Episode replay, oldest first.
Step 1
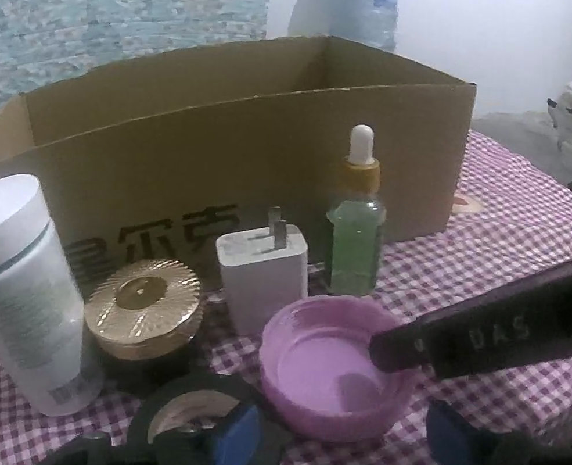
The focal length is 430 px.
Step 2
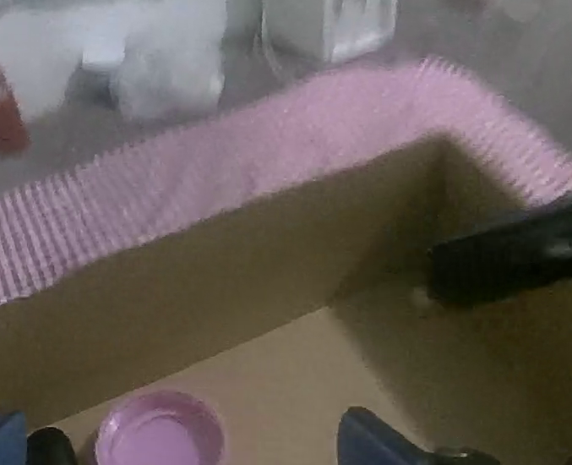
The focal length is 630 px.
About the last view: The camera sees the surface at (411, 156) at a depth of 36.3 cm.
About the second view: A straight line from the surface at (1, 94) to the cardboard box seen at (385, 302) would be 112.6 cm long.
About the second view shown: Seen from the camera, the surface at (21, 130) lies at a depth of 133.2 cm.
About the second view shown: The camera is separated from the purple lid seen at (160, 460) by 32.6 cm.
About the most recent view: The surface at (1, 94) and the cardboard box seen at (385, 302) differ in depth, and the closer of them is the cardboard box seen at (385, 302).
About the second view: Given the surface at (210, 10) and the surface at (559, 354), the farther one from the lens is the surface at (210, 10).
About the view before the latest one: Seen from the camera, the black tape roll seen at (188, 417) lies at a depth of 17.2 cm.
